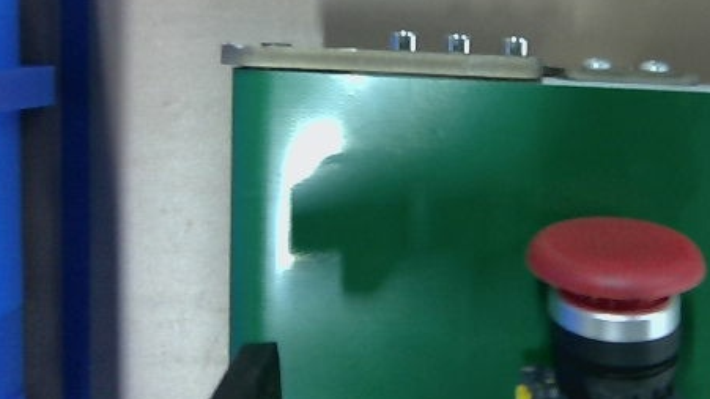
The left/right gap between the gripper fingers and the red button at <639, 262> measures 33 mm to the right.
